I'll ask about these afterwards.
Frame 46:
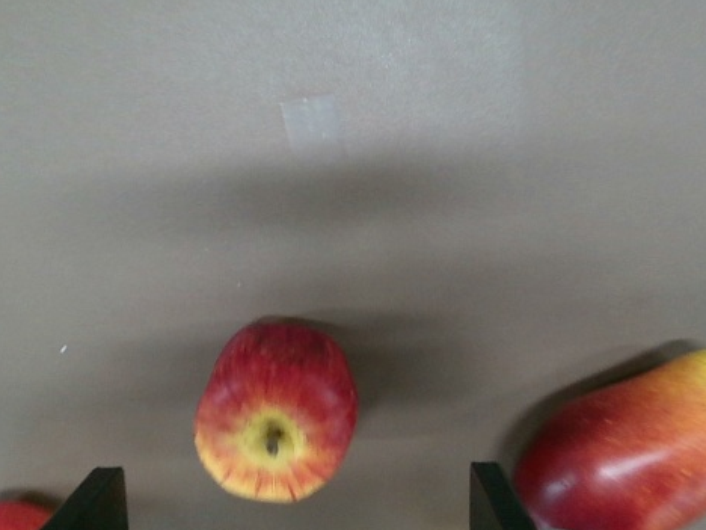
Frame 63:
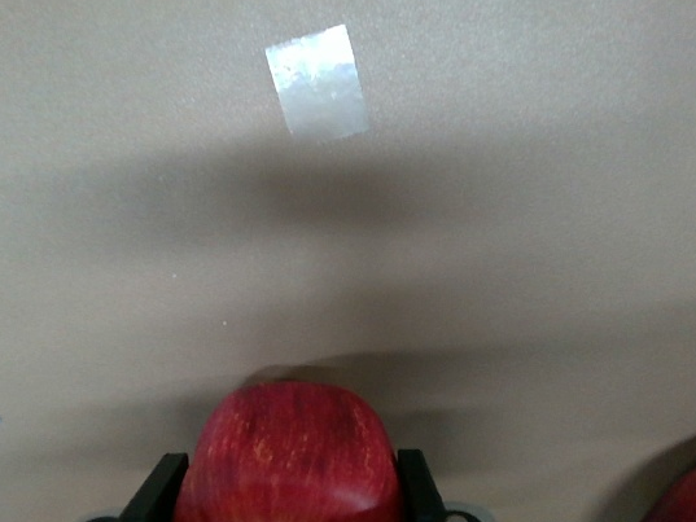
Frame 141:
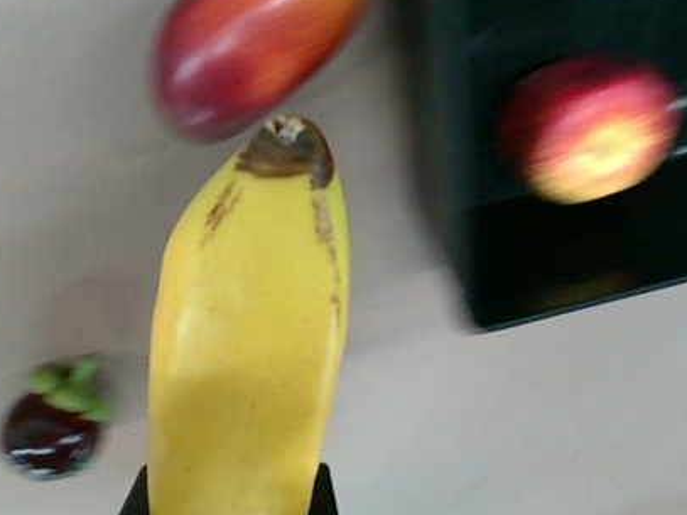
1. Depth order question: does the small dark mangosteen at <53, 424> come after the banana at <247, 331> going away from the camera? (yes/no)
Yes.
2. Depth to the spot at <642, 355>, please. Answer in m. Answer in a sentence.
From the lens, the spot at <642, 355> is about 0.517 meters away.
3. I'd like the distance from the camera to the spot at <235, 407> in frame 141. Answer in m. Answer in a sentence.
The scene depth at the spot at <235, 407> in frame 141 is 0.116 meters.
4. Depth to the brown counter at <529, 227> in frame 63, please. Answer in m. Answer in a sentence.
The depth of the brown counter at <529, 227> in frame 63 is 0.158 meters.
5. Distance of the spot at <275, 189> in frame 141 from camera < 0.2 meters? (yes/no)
Yes.
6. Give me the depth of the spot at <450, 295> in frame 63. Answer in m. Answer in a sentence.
Measured from the camera, the spot at <450, 295> in frame 63 is 0.163 meters away.
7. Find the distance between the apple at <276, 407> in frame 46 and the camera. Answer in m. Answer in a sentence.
The picture puts the apple at <276, 407> in frame 46 at a depth of 0.227 meters.
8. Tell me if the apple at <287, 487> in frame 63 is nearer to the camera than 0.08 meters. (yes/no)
No.
